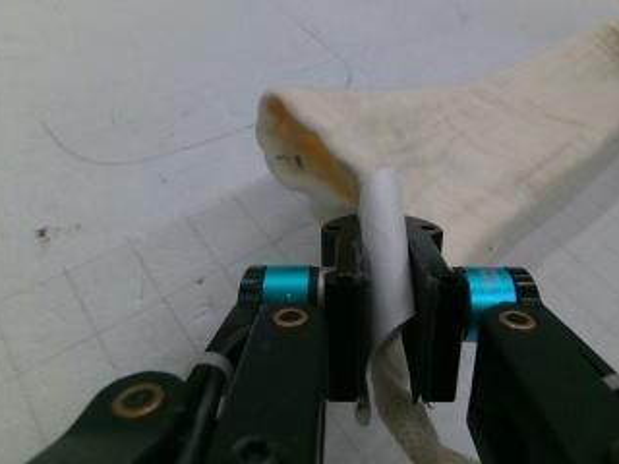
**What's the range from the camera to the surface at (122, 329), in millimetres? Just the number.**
120

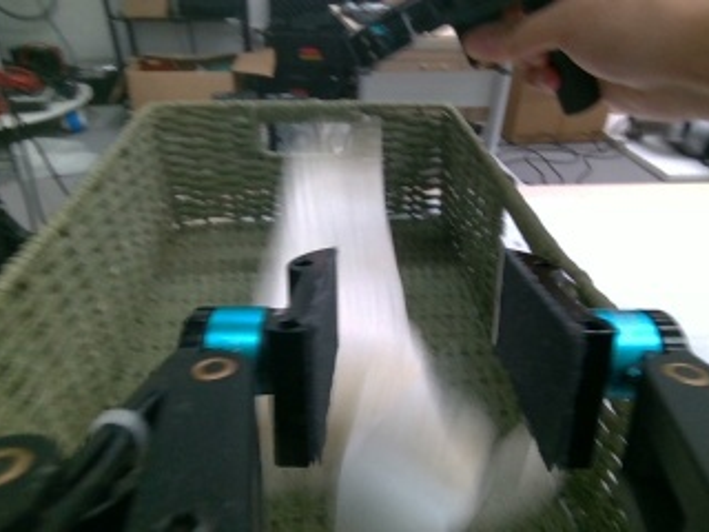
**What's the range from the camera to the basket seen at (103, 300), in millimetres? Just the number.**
295

